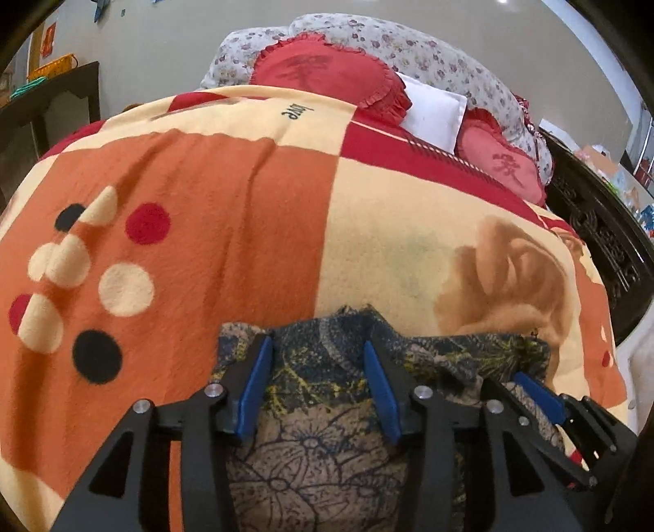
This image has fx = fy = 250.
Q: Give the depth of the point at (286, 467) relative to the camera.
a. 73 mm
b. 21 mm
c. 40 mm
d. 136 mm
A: a
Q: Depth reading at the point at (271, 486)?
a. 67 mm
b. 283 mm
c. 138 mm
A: a
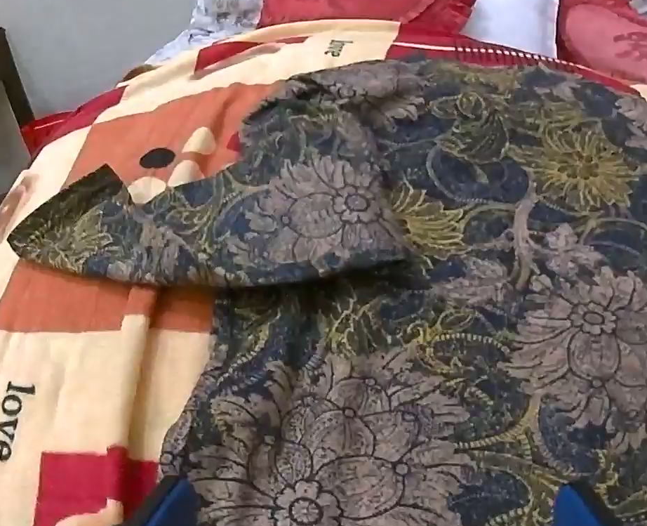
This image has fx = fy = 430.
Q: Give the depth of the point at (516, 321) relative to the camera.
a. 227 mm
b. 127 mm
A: a
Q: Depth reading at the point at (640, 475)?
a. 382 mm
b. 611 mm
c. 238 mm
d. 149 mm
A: d
